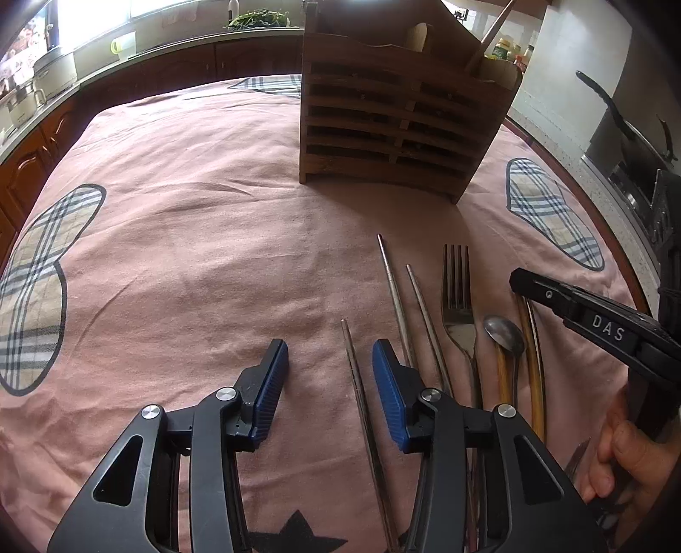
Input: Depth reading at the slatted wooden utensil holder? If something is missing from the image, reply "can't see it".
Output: 5.9 inches
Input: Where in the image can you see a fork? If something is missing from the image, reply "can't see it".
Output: [458, 298]
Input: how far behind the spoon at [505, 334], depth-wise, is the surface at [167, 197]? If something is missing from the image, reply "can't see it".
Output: 1.3 inches
